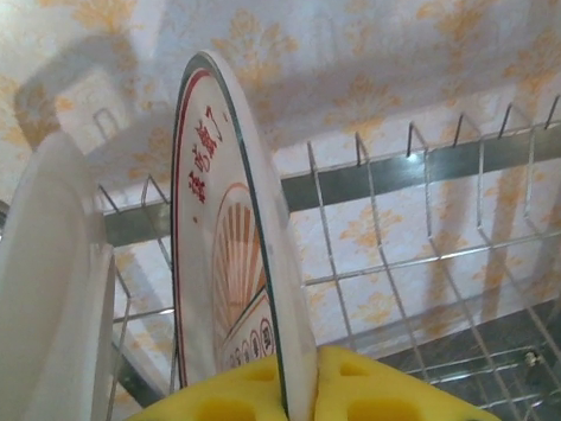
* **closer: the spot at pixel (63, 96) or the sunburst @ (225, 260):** the sunburst @ (225, 260)
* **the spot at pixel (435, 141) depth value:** 14.4 inches
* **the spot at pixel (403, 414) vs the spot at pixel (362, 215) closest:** the spot at pixel (403, 414)
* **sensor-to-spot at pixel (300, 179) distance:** 10.7 inches
